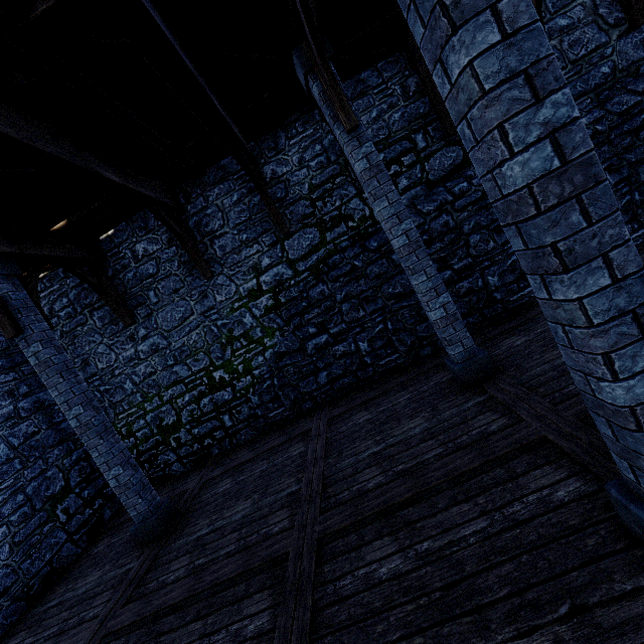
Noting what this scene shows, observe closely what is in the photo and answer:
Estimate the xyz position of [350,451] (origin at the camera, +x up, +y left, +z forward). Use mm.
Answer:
(-2005, -445, 4992)

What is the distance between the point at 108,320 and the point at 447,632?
8579 mm

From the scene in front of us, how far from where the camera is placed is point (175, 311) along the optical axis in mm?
7734

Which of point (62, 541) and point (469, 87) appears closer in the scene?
point (469, 87)

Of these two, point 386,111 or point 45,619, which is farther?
point 386,111

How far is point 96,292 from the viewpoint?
7.14 metres

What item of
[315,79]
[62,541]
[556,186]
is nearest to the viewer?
[556,186]

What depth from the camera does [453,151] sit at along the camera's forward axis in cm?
691

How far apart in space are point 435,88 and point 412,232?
378 cm

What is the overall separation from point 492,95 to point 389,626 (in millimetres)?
3426

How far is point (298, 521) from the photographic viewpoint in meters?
4.00

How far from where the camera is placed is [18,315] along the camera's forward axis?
5.24 metres

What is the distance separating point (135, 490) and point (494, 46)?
7087mm

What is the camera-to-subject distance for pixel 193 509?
5.95 meters

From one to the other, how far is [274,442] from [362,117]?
723 centimetres

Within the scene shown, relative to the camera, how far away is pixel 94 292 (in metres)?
7.78

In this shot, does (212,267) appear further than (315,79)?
Yes

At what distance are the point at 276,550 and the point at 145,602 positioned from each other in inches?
77.8

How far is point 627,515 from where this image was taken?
6.66ft

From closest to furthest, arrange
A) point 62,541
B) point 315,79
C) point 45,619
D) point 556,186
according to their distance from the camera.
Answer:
point 556,186 < point 315,79 < point 45,619 < point 62,541

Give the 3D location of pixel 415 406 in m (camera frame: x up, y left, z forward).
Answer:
(-1.38, -1.52, 5.27)

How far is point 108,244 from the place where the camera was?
760cm

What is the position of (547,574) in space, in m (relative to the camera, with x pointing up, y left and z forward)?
(-1.71, -1.53, 2.18)
